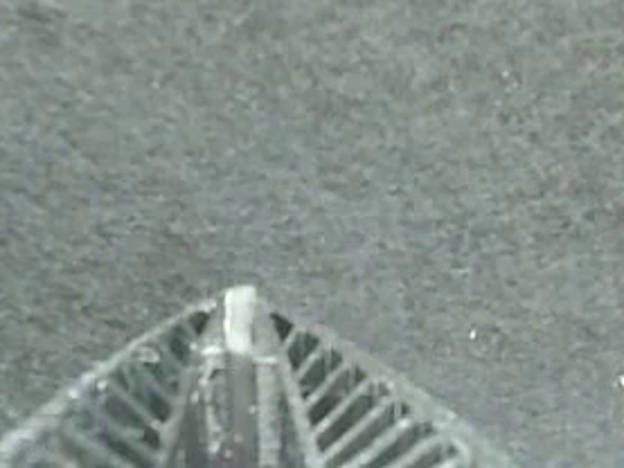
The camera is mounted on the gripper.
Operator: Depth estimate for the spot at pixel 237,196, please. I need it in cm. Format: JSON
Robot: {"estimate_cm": 12.8}
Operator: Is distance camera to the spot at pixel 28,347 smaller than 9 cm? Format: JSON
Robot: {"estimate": false}
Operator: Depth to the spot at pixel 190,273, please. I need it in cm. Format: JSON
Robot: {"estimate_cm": 12.8}
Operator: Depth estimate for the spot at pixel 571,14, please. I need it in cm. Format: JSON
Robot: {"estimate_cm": 12.8}
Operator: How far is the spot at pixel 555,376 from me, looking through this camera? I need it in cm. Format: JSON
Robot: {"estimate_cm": 13.2}
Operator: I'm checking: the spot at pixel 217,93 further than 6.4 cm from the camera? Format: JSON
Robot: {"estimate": true}
